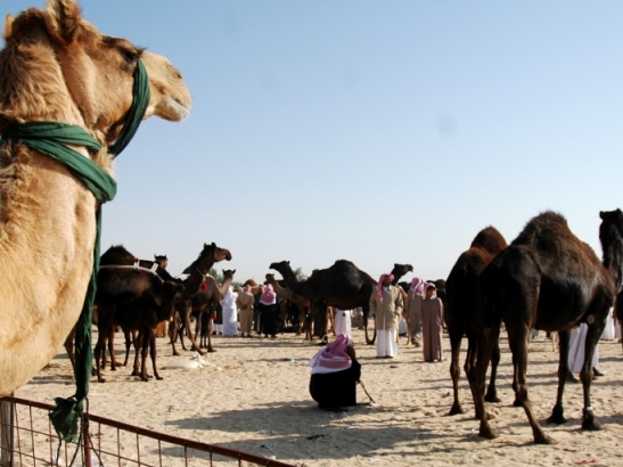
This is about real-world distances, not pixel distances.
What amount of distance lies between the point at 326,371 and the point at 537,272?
3.59 meters

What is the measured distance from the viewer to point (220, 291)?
66.5 feet

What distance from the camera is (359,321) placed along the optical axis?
1340 inches

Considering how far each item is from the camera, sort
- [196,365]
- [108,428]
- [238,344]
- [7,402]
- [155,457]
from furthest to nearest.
[238,344], [196,365], [108,428], [155,457], [7,402]

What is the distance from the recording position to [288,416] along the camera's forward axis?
9472 millimetres

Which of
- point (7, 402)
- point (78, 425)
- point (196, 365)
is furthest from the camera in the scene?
point (196, 365)

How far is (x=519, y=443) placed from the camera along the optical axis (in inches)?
298

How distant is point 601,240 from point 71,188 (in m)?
9.15

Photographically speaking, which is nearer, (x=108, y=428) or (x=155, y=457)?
(x=155, y=457)

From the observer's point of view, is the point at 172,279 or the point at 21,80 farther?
the point at 172,279

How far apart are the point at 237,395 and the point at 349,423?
9.20ft

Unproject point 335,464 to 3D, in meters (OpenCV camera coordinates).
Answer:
(0.25, 2.39, 6.87)

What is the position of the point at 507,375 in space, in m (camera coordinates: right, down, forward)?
(4.06, 2.94, 13.86)

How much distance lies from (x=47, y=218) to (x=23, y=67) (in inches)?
19.3

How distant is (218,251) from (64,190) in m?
15.6

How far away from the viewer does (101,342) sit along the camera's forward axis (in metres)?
13.7

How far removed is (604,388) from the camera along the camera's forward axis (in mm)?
11294

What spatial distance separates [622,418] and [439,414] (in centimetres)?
240

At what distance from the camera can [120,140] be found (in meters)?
2.32

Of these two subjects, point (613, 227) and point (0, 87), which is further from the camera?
point (613, 227)

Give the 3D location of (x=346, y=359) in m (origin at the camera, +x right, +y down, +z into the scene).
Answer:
(0.53, 1.91, 10.08)

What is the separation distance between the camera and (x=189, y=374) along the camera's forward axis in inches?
554

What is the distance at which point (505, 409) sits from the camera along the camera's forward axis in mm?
9658
